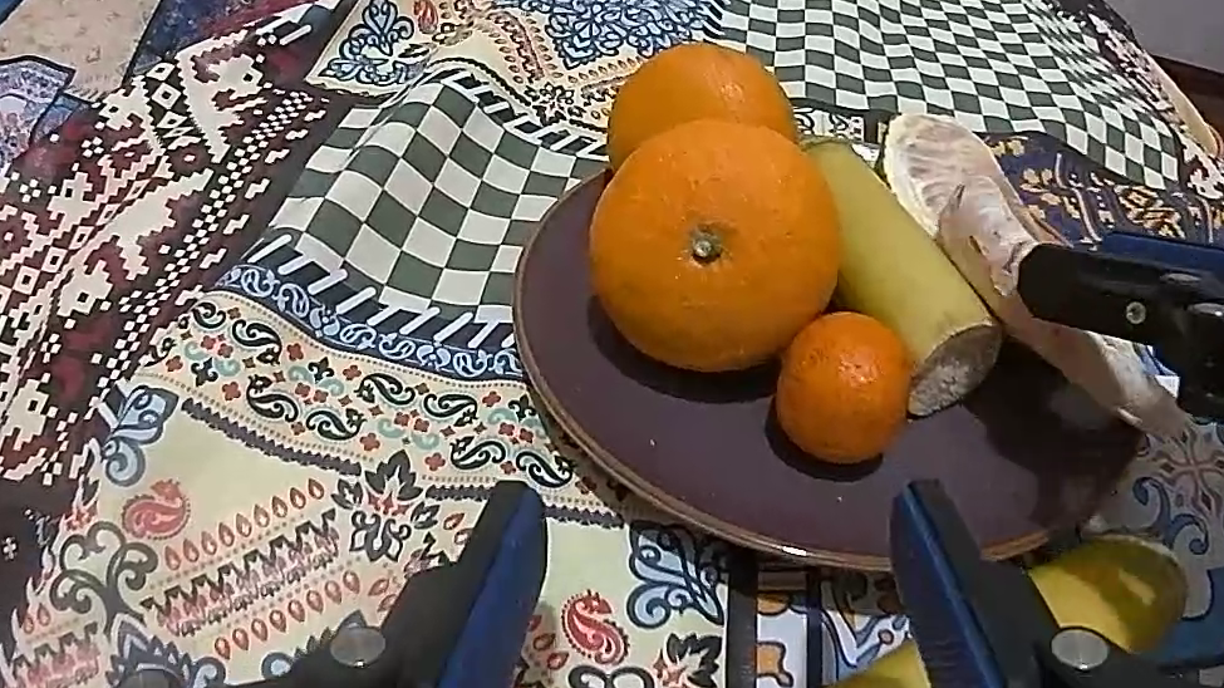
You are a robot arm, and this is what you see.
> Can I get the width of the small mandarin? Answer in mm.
32
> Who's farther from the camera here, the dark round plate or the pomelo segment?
pomelo segment
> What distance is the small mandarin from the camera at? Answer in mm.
181
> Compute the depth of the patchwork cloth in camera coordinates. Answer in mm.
156
